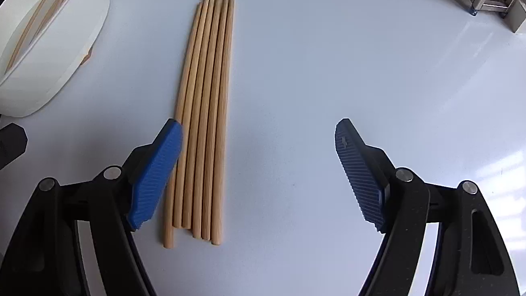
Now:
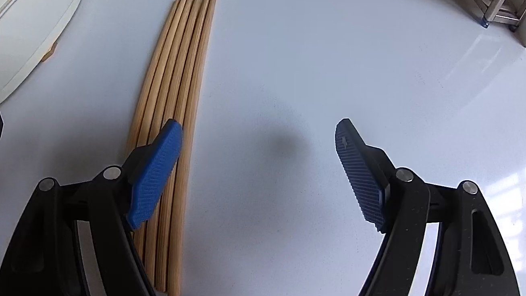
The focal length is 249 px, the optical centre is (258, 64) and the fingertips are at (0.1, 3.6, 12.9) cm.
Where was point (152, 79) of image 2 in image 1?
[187, 77]
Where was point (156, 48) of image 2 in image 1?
[187, 49]
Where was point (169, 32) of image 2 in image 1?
[197, 34]
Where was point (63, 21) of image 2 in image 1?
[97, 28]
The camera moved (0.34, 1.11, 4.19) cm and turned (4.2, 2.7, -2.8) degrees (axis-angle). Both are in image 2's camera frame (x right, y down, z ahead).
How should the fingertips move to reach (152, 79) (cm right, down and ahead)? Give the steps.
In image 1: (187, 77)
Lens distortion: too large to triangulate
Estimated depth ≈ 16.6 cm
Right of the camera ≈ -7.6 cm
Down from the camera ≈ 1.0 cm
From the fingertips = (right, down, depth) - fingertips = (-7.6, 1.0, 16.6) - (0.1, 3.6, 12.9) = (-7.7, -2.6, 3.7) cm
Between the fingers? no
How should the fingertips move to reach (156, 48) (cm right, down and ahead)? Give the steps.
In image 1: (187, 49)
Lens distortion: too large to triangulate
Estimated depth ≈ 18.4 cm
Right of the camera ≈ -8.1 cm
Down from the camera ≈ -1.3 cm
From the fingertips = (right, down, depth) - fingertips = (-8.1, -1.3, 18.4) - (0.1, 3.6, 12.9) = (-8.2, -4.9, 5.5) cm
Between the fingers? no
